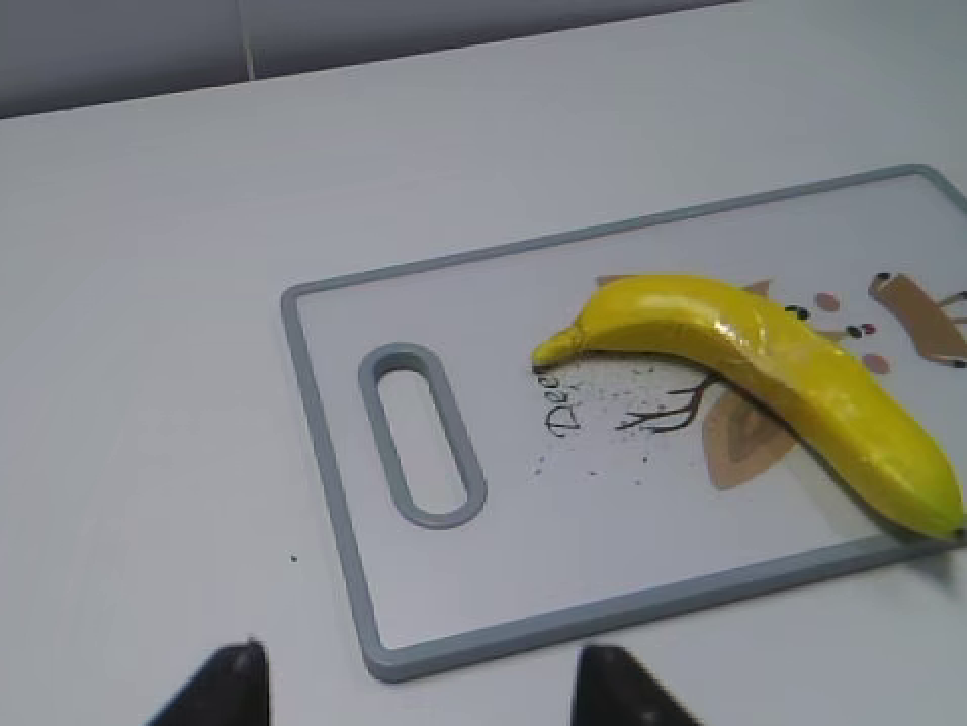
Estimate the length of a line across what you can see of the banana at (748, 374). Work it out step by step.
Actual size ≈ 16.3 cm
Endpoints: (586, 305), (946, 460)
Size in pixels = sqrt((946 - 586)^2 + (460 - 305)^2) = 392 px
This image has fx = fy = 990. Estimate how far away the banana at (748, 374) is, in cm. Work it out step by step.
Depth = focal length * actual size / size in pixels = 990 * 16.3 / 392 = 41.2 cm
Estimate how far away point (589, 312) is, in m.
0.463
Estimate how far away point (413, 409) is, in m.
0.463
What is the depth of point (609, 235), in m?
0.530
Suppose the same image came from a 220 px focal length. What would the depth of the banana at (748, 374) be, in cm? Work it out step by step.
Depth = focal length * actual size / size in pixels = 220 * 16.3 / 392 = 9.1 cm
